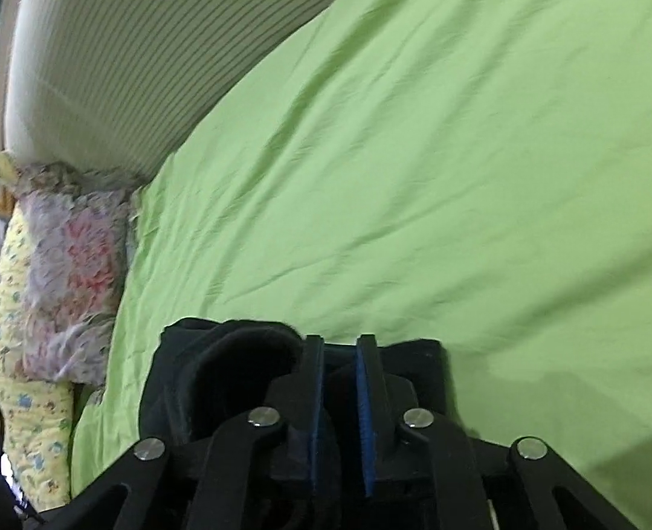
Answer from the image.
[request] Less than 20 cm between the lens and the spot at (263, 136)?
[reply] No.
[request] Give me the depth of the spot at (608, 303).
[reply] Maybe 11.4 cm.
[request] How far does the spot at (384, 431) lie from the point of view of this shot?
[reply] Maybe 8.0 cm.
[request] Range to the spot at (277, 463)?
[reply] I'd estimate 7.4 cm.
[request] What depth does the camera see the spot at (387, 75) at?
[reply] The spot at (387, 75) sits about 25.0 cm away.
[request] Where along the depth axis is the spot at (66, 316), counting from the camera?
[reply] Looks like 55.1 cm.
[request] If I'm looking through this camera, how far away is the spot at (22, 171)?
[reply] Its depth is about 54.2 cm.
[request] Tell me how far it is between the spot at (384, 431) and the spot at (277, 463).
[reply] Best guess: 2.6 cm.
